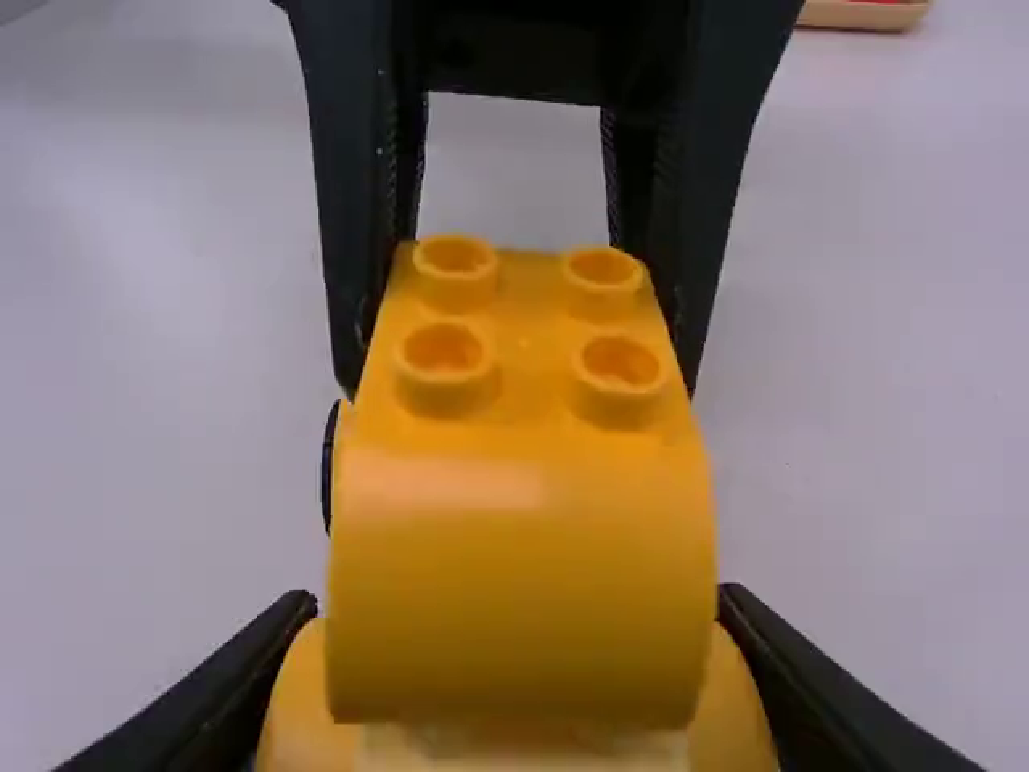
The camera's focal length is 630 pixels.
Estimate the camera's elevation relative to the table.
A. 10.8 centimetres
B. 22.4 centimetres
A. 10.8 centimetres
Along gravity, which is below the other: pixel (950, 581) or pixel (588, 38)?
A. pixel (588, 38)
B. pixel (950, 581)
B. pixel (950, 581)
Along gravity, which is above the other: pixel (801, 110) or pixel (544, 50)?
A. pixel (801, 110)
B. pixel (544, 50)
B. pixel (544, 50)
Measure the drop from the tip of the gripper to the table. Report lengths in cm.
1.5 centimetres.
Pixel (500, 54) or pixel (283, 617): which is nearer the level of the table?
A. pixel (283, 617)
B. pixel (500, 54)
A. pixel (283, 617)
